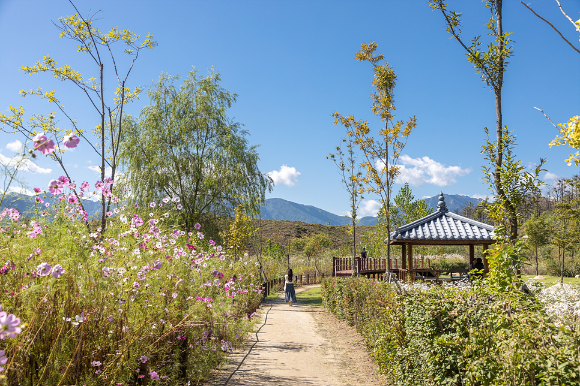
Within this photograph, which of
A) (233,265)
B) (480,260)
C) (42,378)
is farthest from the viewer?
(480,260)

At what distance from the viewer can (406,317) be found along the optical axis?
3844 millimetres

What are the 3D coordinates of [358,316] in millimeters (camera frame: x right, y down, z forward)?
(1428, 2564, 7441)

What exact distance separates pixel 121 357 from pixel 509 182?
4145mm

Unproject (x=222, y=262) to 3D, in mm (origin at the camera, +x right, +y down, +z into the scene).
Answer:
(-1450, 1489, 7688)

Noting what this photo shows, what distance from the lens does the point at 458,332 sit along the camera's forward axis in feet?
9.50

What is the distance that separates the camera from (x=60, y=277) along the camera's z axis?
7.86ft

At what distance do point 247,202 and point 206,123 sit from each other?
3.14 meters

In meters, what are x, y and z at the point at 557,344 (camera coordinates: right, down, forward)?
(1.58, 0.90, 2.12)

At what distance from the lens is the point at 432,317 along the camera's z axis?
3.24m

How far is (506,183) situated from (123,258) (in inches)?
159

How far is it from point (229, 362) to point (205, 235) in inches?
259

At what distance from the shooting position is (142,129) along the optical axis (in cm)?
1256

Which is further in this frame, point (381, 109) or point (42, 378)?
point (381, 109)

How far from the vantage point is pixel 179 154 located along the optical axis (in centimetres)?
1229

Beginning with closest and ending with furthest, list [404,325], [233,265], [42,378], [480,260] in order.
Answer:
[42,378]
[404,325]
[233,265]
[480,260]

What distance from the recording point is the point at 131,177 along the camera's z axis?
476 inches

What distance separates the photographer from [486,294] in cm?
314

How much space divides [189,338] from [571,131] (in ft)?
13.0

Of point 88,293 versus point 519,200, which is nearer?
point 88,293

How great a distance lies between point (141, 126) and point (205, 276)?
958 centimetres

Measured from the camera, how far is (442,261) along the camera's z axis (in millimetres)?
25031

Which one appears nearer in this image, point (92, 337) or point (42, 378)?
point (42, 378)
